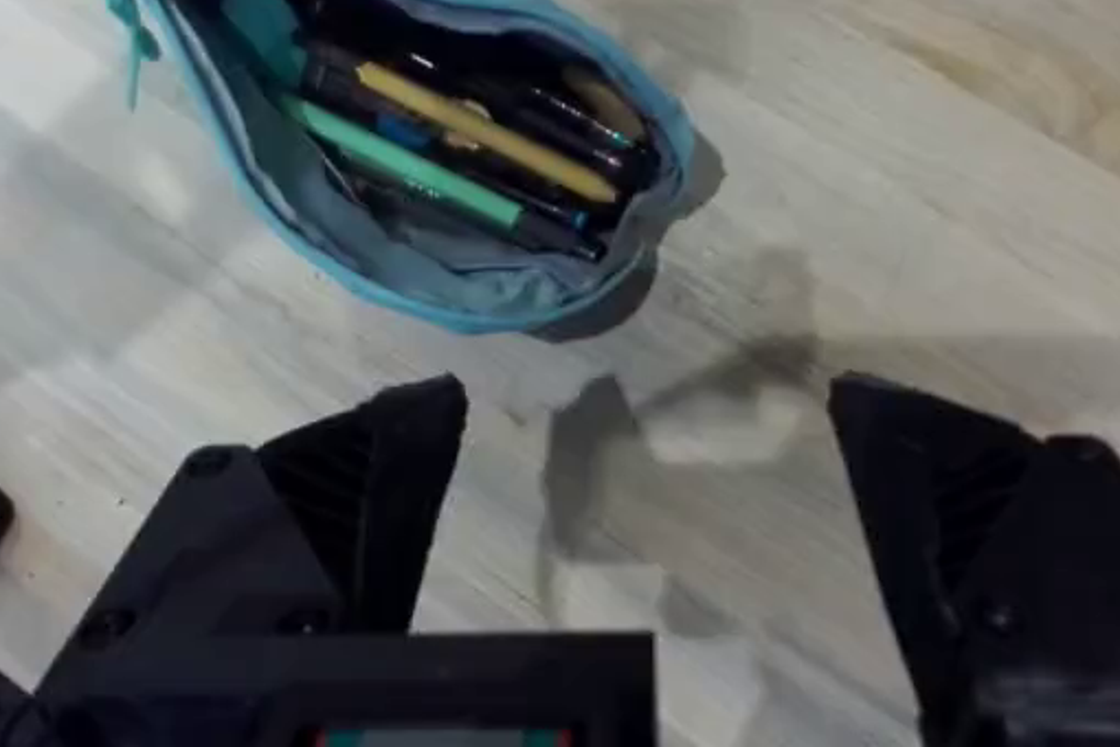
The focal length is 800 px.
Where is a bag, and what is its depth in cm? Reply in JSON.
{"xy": [446, 286], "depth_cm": 27.5}
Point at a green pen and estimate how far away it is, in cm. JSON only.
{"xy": [405, 170], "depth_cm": 31.2}
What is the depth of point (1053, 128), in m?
0.314
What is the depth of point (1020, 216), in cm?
31.5
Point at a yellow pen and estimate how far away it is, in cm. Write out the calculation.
Position in the image: (479, 135)
Endpoints: (357, 72), (604, 201)
Size in the image = sqrt((604 - 357)**2 + (201 - 72)**2) = 279 px
Physical size ~ 11.2 cm
Depth = focal length * physical size / size in the image = 800 * 11.2 / 279 = 32.1 cm
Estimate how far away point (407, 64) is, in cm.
32.1
